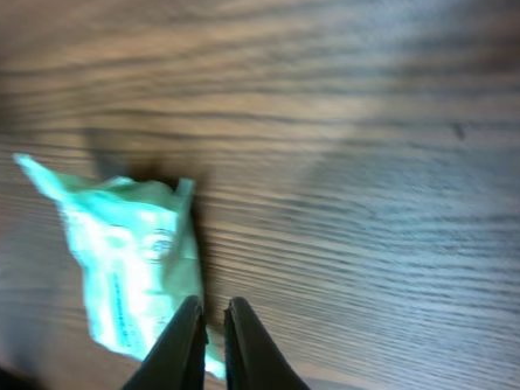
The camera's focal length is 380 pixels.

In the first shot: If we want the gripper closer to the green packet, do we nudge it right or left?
Left.

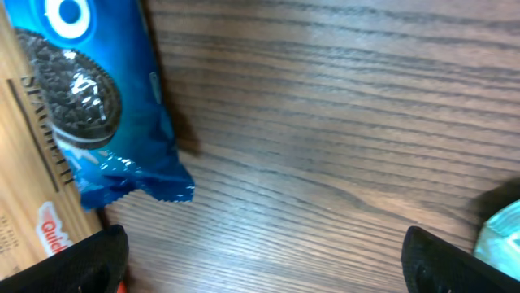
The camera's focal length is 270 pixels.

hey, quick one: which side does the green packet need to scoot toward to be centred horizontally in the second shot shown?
Left.

